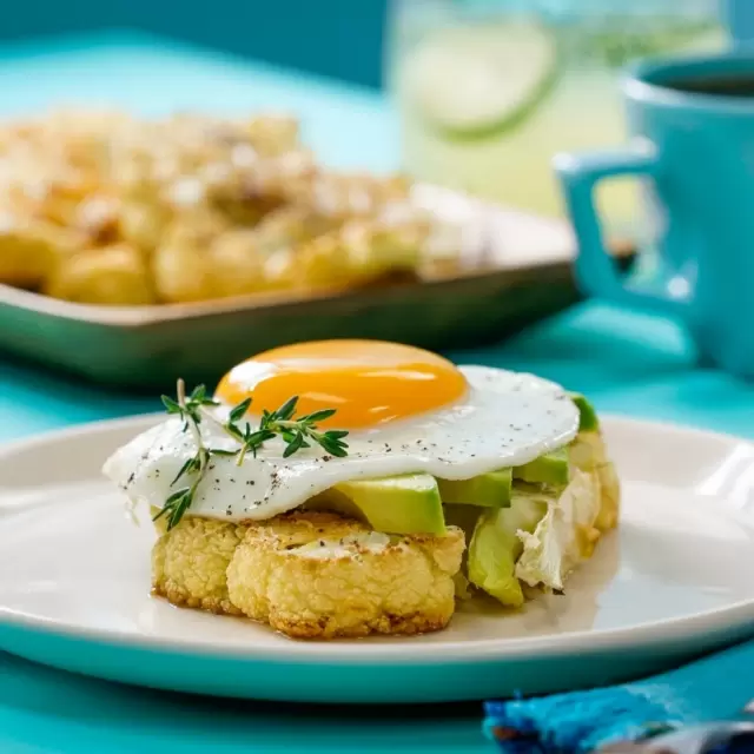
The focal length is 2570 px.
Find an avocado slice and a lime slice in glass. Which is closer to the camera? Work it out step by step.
Avocado slice: pixel (388, 503), depth ≈ 52.7 cm
Lime slice in glass: pixel (481, 77), depth ≈ 93.9 cm
Depths: 52.7 < 93.9
Closer to the camera: avocado slice
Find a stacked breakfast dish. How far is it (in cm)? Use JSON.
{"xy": [369, 489], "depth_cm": 52.9}
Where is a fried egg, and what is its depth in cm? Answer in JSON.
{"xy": [372, 415], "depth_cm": 56.3}
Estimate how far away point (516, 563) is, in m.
0.544
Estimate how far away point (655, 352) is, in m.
0.825
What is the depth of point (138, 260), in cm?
79.4
